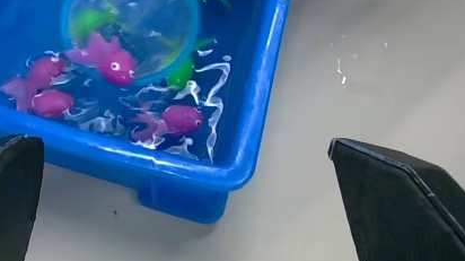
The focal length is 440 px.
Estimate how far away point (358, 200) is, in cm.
8.7
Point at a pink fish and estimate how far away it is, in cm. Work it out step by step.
Location: (181, 119)
Edge pixels: (144, 125), (202, 116)
Apparent size = √((202 - 144)² + (125 - 116)²) = 59 px
Real size ≈ 2.9 cm
Distance = focal length × real size / apparent size = 440 × 2.9 / 59 = 21.6 cm
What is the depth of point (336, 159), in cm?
9.7
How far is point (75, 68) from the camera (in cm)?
23.3
